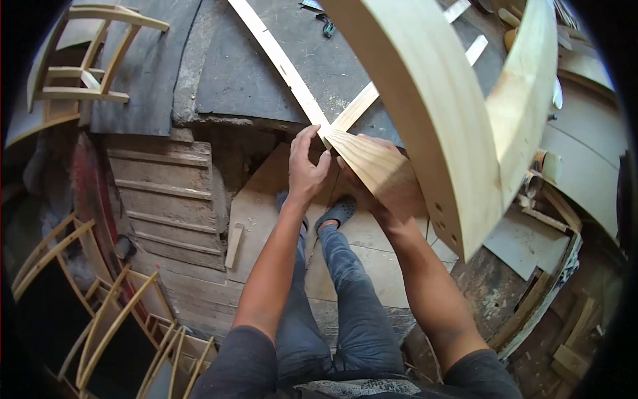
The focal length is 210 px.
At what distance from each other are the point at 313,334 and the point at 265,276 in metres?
0.256

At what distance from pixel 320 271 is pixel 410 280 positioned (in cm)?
93.8

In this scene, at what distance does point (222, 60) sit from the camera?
468 millimetres

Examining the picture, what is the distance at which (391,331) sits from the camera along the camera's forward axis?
1.494ft

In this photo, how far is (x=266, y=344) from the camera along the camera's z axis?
235mm

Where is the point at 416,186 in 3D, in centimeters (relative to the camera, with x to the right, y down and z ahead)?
(6.8, -1.1, 13.2)

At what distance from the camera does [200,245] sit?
3.160ft

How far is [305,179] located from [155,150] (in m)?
0.700

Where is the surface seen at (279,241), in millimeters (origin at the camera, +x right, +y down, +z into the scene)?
(-68, 66, 347)

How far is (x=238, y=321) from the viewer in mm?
285

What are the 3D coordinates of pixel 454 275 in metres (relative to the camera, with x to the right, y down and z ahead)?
(0.994, 0.536, 1.204)

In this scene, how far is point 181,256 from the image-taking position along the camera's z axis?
1.023 meters

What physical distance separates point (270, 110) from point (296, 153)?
28.4 cm

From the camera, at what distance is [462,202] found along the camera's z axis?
9.1 cm

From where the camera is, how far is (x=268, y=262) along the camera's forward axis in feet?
1.092

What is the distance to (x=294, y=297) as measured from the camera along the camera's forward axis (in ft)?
1.603

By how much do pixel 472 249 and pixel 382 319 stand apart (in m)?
0.484
